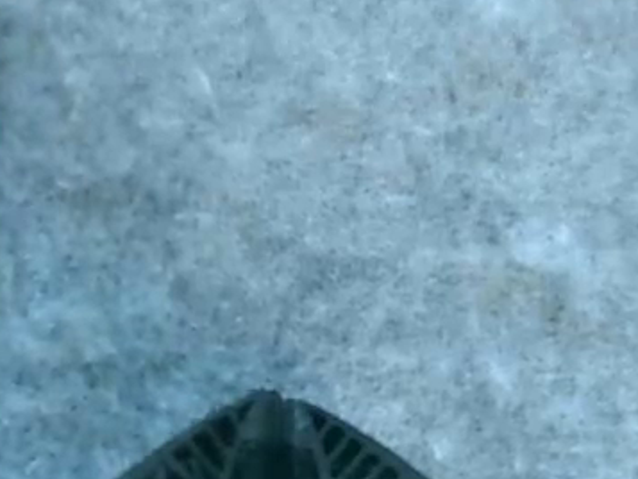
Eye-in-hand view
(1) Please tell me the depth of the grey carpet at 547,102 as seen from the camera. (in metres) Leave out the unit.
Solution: 0.136
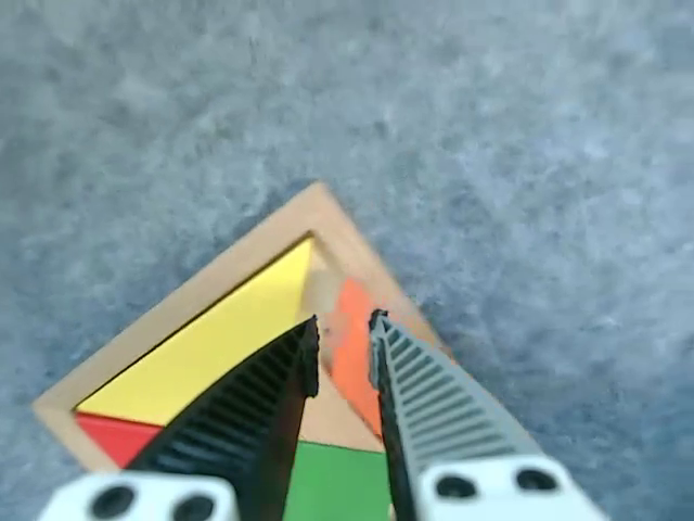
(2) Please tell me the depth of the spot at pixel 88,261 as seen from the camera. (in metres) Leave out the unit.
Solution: 0.155
